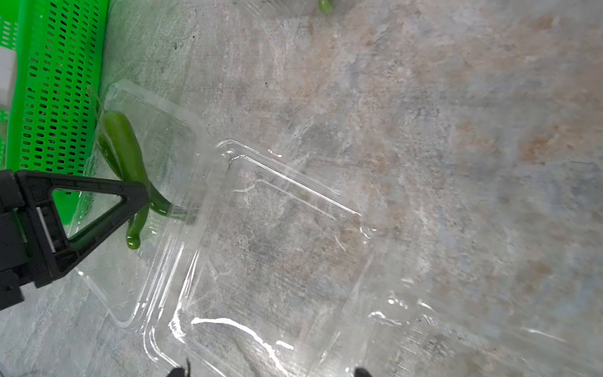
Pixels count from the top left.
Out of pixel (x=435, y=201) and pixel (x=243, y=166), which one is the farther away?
pixel (x=243, y=166)
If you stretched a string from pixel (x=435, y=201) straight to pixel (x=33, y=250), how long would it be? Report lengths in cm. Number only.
23.8
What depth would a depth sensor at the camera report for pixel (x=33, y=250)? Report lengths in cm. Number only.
16.2
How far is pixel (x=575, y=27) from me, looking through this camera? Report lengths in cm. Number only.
17.6
